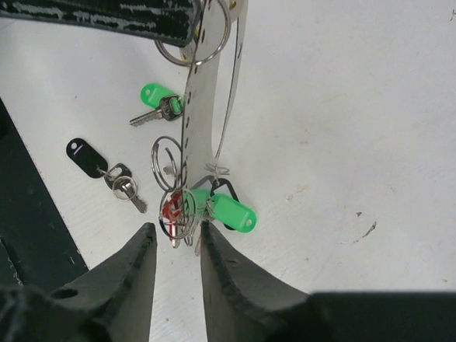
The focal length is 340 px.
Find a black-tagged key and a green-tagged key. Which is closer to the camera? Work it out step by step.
Black-tagged key: pixel (80, 151), depth ≈ 32.0 cm
Green-tagged key: pixel (231, 213), depth ≈ 28.4 cm
Comparison: 28.4 < 32.0
Answer: green-tagged key
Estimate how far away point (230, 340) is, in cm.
6.5
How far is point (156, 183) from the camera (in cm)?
31.3
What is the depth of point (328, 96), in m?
0.306
